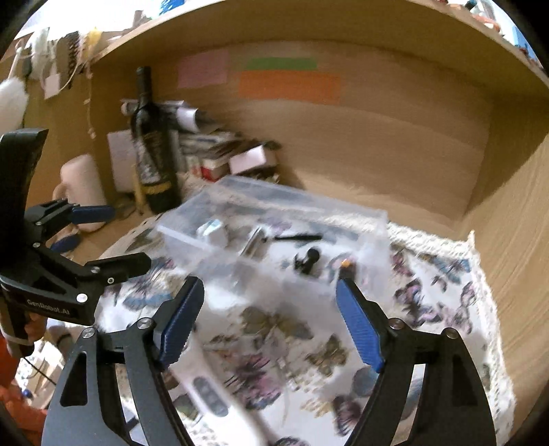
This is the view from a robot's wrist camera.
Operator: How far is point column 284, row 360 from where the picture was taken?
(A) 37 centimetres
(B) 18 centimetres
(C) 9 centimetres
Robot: B
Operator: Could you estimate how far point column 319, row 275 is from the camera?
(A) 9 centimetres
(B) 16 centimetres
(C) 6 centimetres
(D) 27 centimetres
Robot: D
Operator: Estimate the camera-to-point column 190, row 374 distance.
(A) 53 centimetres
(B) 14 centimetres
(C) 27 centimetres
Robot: B
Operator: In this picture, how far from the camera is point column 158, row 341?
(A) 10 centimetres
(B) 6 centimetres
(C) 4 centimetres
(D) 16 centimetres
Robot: B
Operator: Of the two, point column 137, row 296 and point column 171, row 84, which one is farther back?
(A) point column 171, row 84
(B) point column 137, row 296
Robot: A
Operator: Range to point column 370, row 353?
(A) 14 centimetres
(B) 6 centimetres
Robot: B
